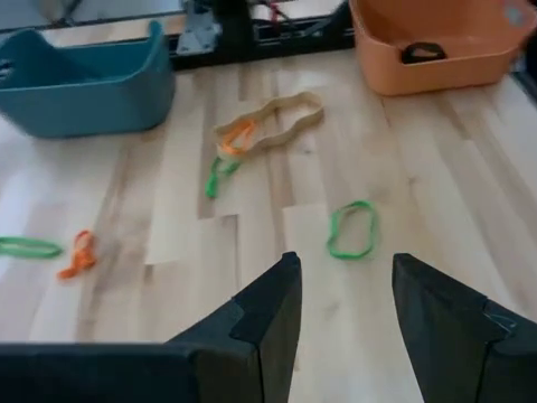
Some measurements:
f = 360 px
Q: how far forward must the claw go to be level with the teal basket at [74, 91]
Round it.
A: 12 in.
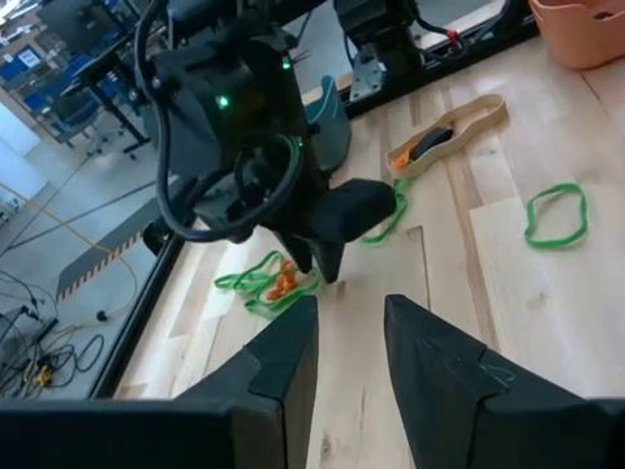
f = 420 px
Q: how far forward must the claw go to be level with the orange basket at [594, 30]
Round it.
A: 14 in.
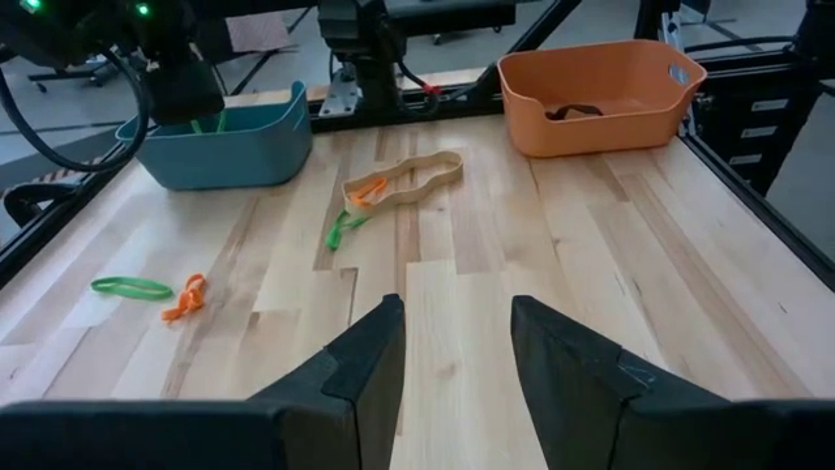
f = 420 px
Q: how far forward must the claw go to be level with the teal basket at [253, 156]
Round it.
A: 15 in.
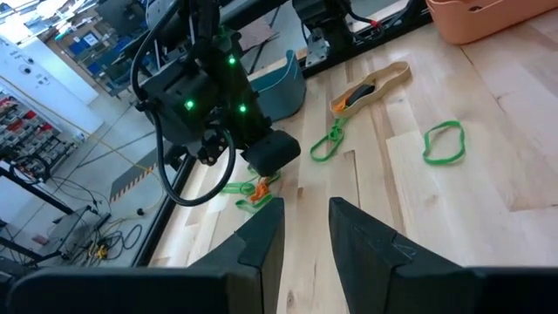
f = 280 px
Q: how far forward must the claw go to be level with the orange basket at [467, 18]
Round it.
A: 14 in.
